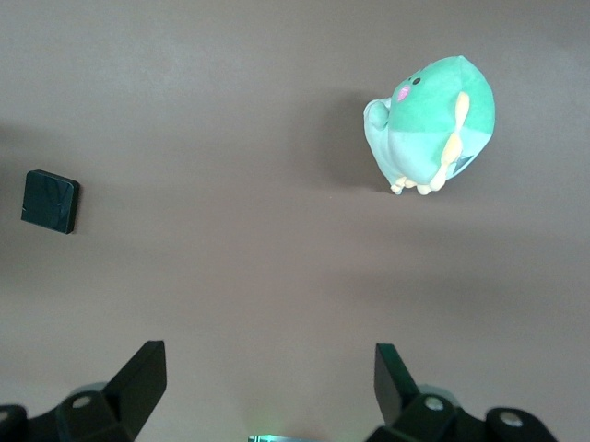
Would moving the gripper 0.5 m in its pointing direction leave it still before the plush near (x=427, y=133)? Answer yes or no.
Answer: No
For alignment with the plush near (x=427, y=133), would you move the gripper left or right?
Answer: Right
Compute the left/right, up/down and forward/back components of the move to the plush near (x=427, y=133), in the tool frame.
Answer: Right: 0.139 m, then up: 0.125 m, then forward: 0.198 m
